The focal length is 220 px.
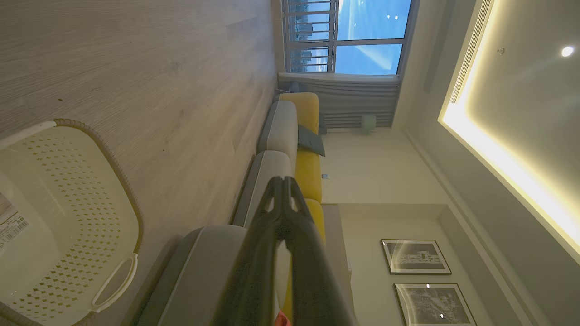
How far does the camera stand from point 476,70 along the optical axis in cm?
294.8

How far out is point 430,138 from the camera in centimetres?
354.3

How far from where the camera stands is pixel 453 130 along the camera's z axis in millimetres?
2901

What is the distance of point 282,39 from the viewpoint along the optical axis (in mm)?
3760

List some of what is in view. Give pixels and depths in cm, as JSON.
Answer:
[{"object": "warm cove light", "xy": [498, 150], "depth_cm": 248.7}]

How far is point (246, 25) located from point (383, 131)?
3.347 m

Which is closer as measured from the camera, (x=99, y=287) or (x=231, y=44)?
(x=99, y=287)

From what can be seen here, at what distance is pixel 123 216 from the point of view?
456 millimetres

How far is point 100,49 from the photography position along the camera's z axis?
53.5 centimetres

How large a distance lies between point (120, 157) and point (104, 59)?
25.5 centimetres

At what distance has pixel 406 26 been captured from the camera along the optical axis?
388.4 cm

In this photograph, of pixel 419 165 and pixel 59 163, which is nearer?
pixel 59 163

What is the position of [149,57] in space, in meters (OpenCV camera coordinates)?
(-0.451, -0.322, 0.713)

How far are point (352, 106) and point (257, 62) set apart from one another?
236.0 cm

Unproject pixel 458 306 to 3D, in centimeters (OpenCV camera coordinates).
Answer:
(173.5, 153.3, 213.0)

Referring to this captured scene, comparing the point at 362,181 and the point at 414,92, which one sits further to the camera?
the point at 414,92

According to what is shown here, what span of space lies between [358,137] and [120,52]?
155.80 inches

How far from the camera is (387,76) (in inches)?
157.11
